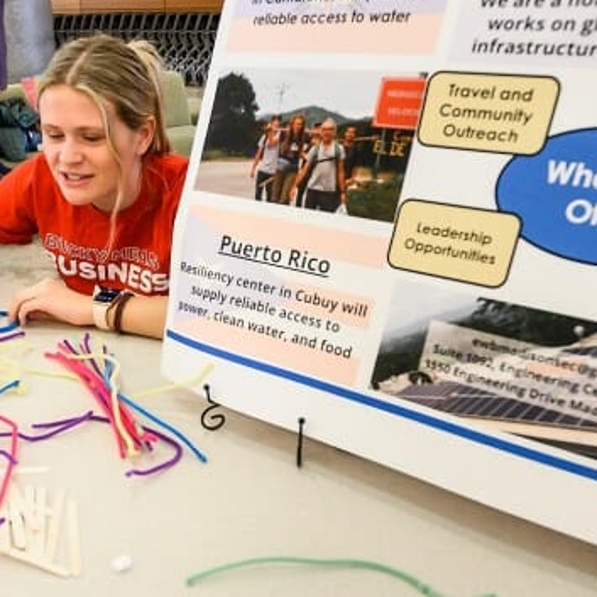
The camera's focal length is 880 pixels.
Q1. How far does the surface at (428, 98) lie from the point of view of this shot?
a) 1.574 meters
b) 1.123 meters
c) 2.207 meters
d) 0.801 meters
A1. d

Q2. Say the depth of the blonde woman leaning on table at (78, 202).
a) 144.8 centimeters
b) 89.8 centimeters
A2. a

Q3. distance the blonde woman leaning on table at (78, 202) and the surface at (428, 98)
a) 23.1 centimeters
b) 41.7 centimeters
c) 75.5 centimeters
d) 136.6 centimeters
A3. c

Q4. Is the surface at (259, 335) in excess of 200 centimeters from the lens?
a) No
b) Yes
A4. a

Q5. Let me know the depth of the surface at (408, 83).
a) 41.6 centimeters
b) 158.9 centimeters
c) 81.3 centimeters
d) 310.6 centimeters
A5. c

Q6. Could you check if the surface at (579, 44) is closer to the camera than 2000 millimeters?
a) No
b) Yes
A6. b

